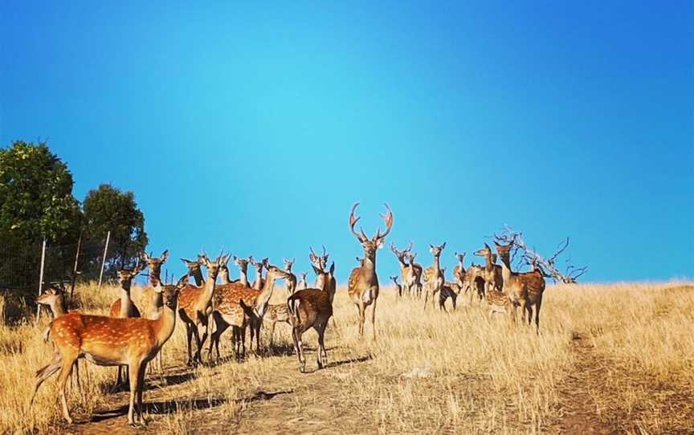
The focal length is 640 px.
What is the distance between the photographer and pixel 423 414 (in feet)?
28.2

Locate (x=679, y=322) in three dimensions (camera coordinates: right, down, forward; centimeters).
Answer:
(791, 250, 1522)

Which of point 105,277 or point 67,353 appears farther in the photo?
point 105,277

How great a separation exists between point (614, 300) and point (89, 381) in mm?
17321

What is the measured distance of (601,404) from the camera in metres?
8.90

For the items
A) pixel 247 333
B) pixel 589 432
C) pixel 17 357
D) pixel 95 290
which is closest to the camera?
pixel 589 432

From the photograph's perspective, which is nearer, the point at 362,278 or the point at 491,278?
the point at 362,278

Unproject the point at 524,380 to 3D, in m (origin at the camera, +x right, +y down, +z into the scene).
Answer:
(2.81, 2.57, 10.10)

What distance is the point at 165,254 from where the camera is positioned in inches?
486

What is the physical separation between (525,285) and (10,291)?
1770cm

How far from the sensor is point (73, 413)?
29.7 feet

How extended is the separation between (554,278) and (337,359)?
27592 mm

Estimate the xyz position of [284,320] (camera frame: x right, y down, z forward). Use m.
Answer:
(-1.31, 2.18, 13.49)

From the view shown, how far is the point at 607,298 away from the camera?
22094mm

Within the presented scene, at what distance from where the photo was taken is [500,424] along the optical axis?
809 cm

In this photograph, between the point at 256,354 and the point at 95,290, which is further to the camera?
the point at 95,290

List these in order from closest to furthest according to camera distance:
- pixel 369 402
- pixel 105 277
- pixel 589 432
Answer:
pixel 589 432 < pixel 369 402 < pixel 105 277

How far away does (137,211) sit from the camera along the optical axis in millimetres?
39000

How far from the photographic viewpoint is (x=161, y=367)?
12.1 m

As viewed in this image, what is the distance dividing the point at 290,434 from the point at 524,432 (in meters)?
2.88

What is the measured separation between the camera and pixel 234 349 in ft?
45.6

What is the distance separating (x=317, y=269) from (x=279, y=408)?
18.6 feet

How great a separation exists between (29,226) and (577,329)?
17596 mm
